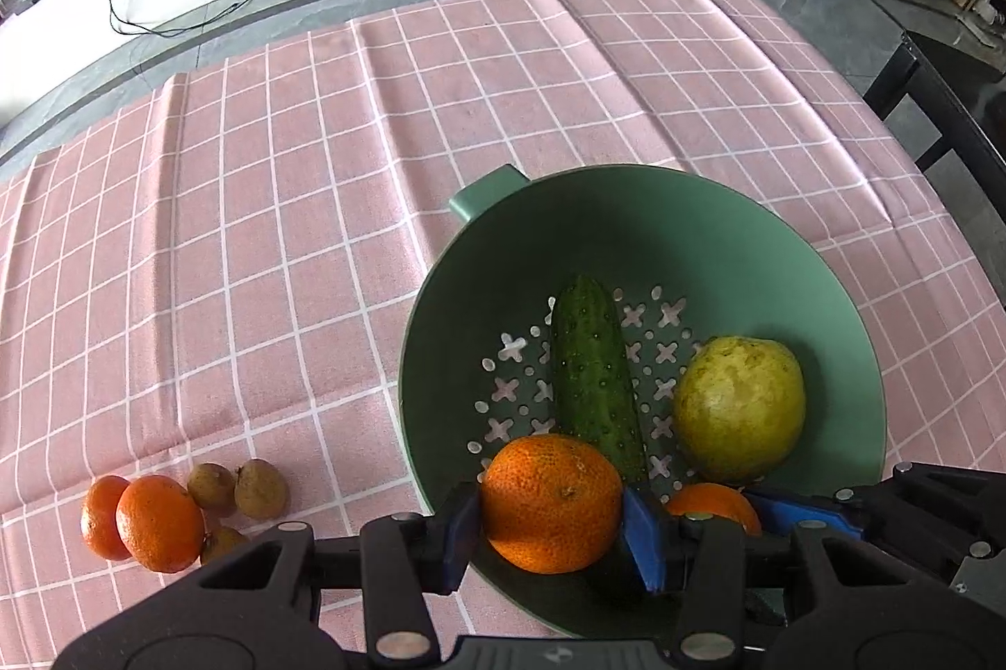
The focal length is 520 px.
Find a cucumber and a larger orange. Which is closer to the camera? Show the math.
Cucumber: at (595, 398), depth ≈ 21.7 cm
Larger orange: at (548, 489), depth ≈ 14.0 cm
Comparison: 14.0 < 21.7
Closer: larger orange
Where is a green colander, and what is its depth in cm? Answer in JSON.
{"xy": [695, 260], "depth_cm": 25.2}
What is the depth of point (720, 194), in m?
0.217
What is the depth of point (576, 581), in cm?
19.1
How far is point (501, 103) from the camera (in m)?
0.325
